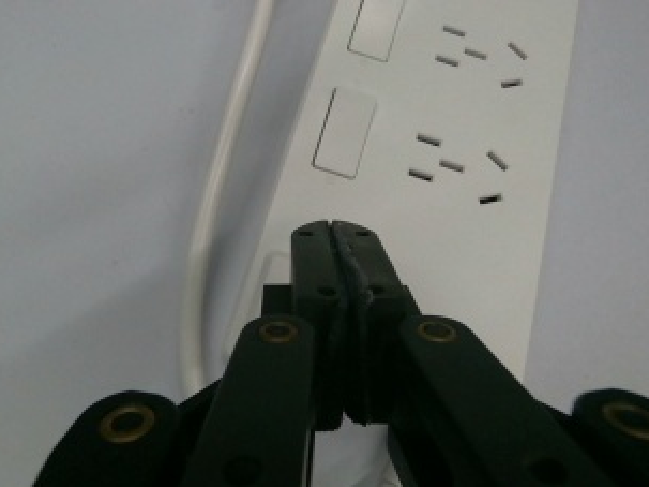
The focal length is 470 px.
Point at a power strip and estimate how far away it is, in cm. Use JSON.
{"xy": [423, 153], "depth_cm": 14.5}
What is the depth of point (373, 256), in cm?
9.3
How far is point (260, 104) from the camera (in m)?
0.173
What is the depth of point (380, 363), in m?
0.081
